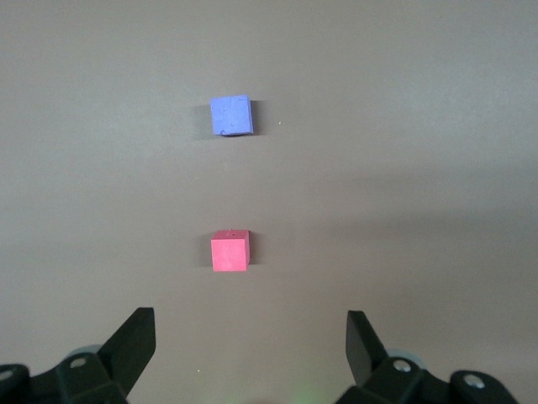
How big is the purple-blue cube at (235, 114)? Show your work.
Real size ≈ 6.3 cm
Edges: (212, 117), (251, 113)
Size in the image = √((251 - 212)² + (117 - 113)²) = 39 px
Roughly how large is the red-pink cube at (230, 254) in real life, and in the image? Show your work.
Real size ≈ 7.7 cm
Edges: (230, 230), (230, 271)
Size in the image = 271 - 230 = 41 px
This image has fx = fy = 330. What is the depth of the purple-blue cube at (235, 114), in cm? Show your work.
Depth = focal length × real size / size in the image = 330 × 6.3 / 39 = 53.3 cm
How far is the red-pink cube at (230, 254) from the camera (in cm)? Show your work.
Depth = focal length × real size / size in the image = 330 × 7.7 / 41 = 62.0 cm
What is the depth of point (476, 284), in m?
0.63
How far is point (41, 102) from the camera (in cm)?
59.3
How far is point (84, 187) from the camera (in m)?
0.62
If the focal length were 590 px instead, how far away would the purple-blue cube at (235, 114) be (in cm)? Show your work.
Depth = focal length × real size / size in the image = 590 × 6.3 / 39 = 95.3 cm
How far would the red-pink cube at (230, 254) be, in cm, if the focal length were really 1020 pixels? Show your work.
Depth = focal length × real size / size in the image = 1020 × 7.7 / 41 = 191.6 cm
